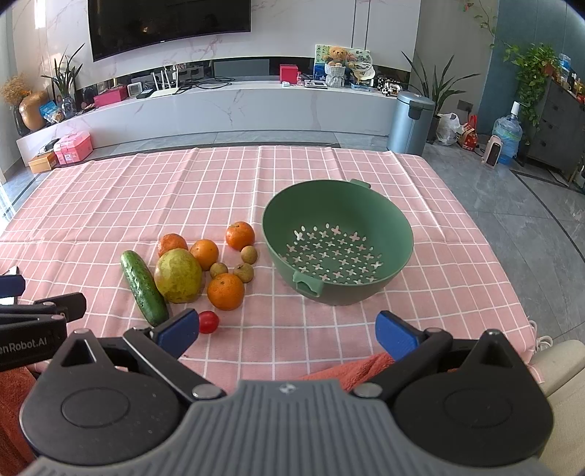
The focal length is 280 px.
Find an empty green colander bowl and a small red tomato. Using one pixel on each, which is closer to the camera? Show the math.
Empty green colander bowl: pixel (338, 242), depth ≈ 43.1 cm
Small red tomato: pixel (207, 321), depth ≈ 30.4 cm
Comparison: 30.4 < 43.1
Closer to the camera: small red tomato
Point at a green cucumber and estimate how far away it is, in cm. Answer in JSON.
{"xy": [143, 288], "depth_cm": 31.0}
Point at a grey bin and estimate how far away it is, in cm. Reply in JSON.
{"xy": [410, 123], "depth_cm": 138.5}
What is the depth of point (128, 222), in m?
0.45
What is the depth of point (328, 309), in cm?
34.4
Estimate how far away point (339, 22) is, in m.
1.40
